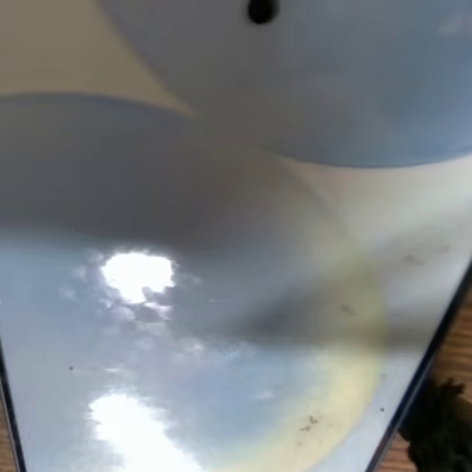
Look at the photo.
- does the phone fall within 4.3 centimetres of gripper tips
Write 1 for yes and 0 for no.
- 0
